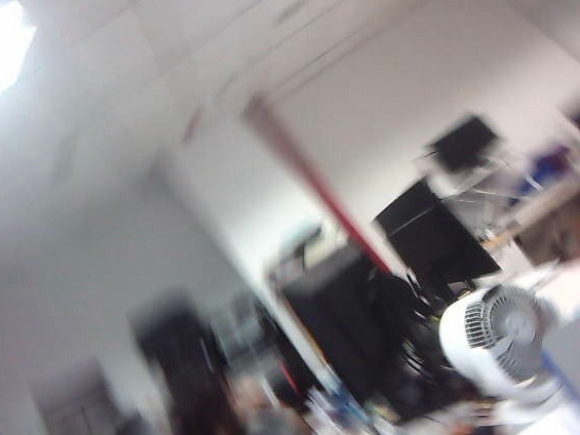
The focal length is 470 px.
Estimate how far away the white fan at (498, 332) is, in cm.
96.5
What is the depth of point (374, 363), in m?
1.167
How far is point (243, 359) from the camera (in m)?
2.797
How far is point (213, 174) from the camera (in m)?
2.964
